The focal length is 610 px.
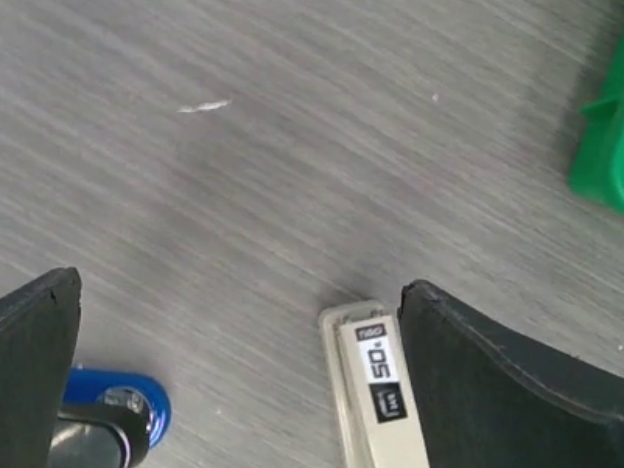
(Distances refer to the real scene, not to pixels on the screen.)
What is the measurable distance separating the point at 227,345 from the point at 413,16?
0.18 meters

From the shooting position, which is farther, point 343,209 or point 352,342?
point 343,209

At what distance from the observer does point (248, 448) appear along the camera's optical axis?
0.29 m

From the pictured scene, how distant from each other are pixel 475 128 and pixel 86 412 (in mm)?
221

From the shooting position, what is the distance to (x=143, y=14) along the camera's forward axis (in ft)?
0.94

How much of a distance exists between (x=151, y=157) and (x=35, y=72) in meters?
0.07

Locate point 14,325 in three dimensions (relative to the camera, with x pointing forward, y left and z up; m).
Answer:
(0.106, 0.054, -0.017)

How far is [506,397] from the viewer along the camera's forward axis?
0.305 ft

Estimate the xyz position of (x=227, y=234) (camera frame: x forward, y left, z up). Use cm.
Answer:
(29.1, 4.1, 0.0)

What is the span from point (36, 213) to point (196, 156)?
3.21 inches

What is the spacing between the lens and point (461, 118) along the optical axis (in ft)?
1.01

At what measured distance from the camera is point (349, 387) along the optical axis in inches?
10.76

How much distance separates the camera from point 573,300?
314 mm

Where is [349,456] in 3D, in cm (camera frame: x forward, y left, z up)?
(29.4, -1.7, -10.5)

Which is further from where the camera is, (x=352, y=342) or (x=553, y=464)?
(x=352, y=342)

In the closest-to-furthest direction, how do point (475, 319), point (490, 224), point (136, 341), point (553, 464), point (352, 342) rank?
point (553, 464) → point (475, 319) → point (352, 342) → point (136, 341) → point (490, 224)

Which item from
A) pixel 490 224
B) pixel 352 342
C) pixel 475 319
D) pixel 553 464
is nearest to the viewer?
pixel 553 464

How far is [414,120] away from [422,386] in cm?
19.3

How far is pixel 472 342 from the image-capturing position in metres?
0.11

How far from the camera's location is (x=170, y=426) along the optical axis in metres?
0.29

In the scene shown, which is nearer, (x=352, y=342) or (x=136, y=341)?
(x=352, y=342)

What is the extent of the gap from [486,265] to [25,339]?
241 millimetres

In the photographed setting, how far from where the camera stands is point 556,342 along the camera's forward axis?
31.3 centimetres
